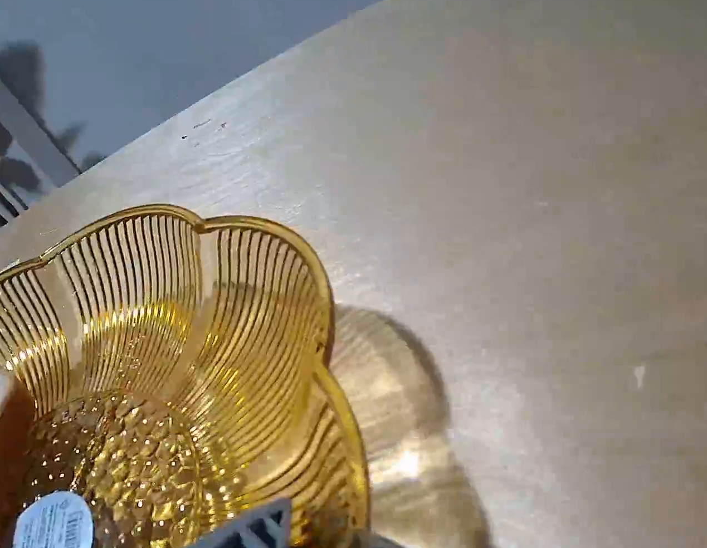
### Compare the spot at column 238, row 118 with the amber dish seen at column 269, row 307: which one is closer to the camera?
The amber dish seen at column 269, row 307.

### Is the spot at column 530, row 244 further away from the camera than the spot at column 574, row 133? Answer yes or no.
No.

### How far off is the amber dish seen at column 269, row 307 from the spot at column 325, row 37?
12.3 inches.

